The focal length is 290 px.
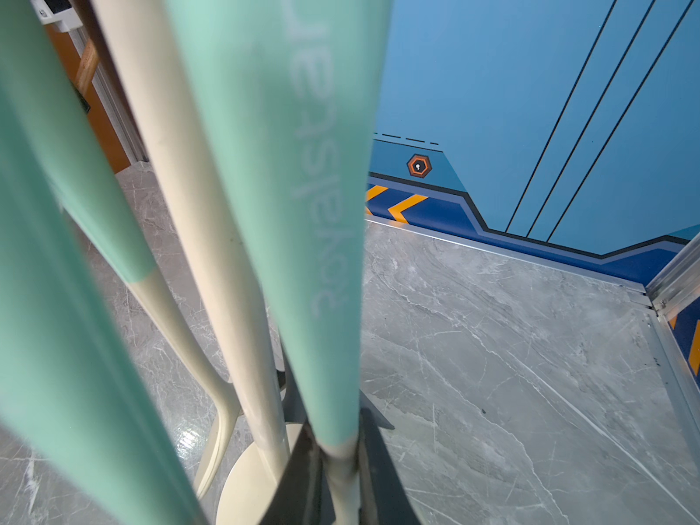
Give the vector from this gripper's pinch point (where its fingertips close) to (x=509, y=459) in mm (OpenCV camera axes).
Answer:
(179, 154, 241)

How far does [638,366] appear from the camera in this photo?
1.395ft

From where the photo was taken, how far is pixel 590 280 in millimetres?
533

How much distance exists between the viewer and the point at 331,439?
0.073m

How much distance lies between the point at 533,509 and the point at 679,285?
1.524 feet

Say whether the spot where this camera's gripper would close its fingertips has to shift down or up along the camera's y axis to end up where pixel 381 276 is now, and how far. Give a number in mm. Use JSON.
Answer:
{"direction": "up", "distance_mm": 27}

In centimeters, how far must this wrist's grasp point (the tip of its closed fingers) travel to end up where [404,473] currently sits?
28.5

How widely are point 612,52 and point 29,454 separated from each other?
32.71 inches

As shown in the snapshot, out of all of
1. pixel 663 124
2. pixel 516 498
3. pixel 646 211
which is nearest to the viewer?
pixel 516 498

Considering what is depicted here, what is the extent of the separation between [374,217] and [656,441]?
50.0cm

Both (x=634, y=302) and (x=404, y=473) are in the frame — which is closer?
(x=404, y=473)

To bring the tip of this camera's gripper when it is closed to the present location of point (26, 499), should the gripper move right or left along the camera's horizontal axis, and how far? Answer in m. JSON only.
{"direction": "left", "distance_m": 0.324}

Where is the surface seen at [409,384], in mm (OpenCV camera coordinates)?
(76, 147, 388)

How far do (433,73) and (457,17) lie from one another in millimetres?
70

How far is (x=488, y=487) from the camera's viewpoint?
0.319 metres

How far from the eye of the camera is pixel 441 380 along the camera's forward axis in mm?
394

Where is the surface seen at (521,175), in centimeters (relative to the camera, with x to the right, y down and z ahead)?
(29.6, -14.1, 51.7)

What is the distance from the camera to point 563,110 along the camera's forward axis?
44.1 centimetres

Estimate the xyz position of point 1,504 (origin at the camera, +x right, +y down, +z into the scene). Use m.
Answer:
(-0.349, 0.226, 0.286)

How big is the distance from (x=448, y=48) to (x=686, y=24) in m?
0.265

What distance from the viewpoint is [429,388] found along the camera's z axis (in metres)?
0.386

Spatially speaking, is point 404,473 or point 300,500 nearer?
point 300,500

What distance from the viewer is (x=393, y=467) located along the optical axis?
0.071m

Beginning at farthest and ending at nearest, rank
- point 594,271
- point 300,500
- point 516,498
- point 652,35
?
point 594,271 → point 652,35 → point 516,498 → point 300,500

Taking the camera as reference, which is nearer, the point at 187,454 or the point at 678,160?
the point at 187,454

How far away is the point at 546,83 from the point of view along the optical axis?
429 mm

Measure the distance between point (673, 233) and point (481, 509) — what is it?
51.7 cm
